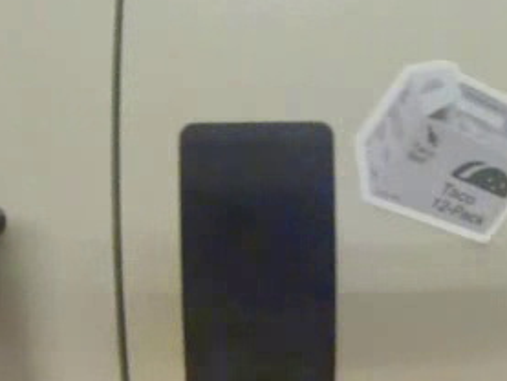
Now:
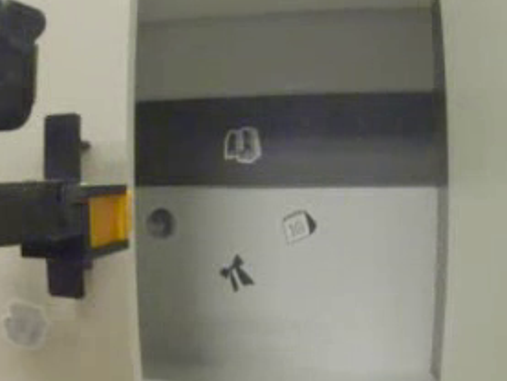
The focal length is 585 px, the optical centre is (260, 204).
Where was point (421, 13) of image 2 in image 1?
out of view
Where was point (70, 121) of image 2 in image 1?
out of view
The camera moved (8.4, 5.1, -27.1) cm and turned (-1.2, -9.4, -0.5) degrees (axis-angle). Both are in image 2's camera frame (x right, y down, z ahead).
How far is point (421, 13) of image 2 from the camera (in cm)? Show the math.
In image 1: out of view, so can't triangulate
Depth ≈ 64.7 cm
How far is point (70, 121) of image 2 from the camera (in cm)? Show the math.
In image 1: out of view, so can't triangulate
Depth ≈ 39.3 cm
